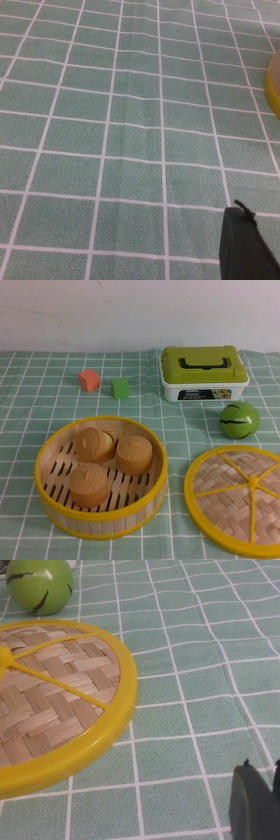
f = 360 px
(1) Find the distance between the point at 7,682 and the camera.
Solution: Approx. 29.7 centimeters
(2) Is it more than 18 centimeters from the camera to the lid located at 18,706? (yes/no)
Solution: Yes
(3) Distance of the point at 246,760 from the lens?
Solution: Approx. 25.8 centimeters
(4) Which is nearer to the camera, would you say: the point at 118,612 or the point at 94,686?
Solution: The point at 94,686
